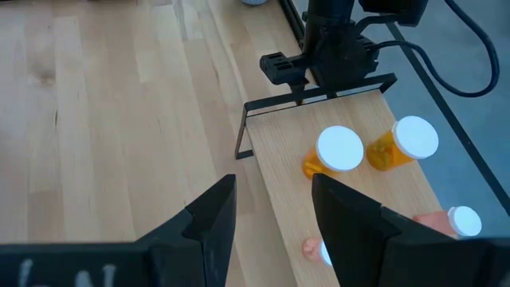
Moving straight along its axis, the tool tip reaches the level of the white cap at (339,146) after 13.4 centimetres.
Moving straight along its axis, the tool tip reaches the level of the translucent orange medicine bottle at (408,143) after 14.8 centimetres.
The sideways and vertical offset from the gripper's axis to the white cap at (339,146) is 7.1 centimetres right and 3.5 centimetres down.
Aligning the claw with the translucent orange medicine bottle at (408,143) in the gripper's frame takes 14.7 centimetres right and 3.7 centimetres down.
